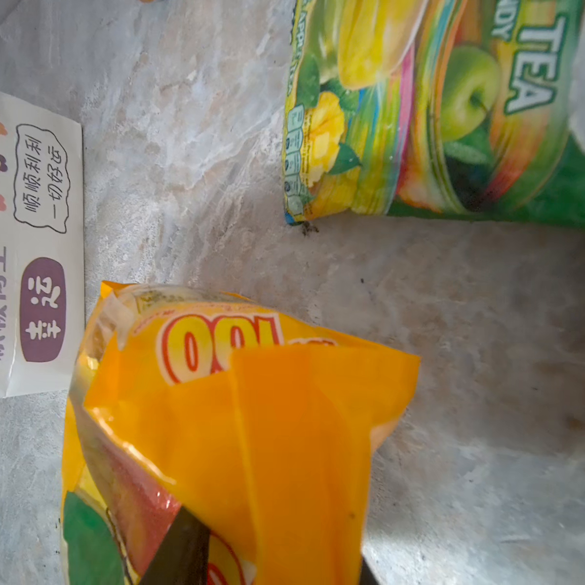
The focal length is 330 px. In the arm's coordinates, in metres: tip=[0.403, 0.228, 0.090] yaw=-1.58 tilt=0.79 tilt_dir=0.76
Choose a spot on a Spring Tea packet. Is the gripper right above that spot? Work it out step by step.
Spring Tea packet: pixel (561, 112)
Where the gripper would land: (341, 439)
Error right in the image ≈ 0.076 m
Error up in the image ≈ 0.102 m
Image right, in the arm's axes = (cos(yaw), sin(yaw)) = (cos(-1.58), sin(-1.58)) = (-0.009, -1.000)
Image up, in the arm's axes = (-sin(yaw), cos(yaw)) = (1.000, -0.009)
Move = error right * image right + error up * image up = 0.076 * (-0.009, -1.000) + 0.102 * (1.000, -0.009) = (0.101, -0.077) m
New position = tip + move = (0.403, 0.228) + (0.101, -0.077) = (0.504, 0.151) m
Distance to move = sqrt(0.101^2 + (-0.077)^2) = 0.127 m
Lined up (within 0.02 m)? 0.127 >= 0.02, so no
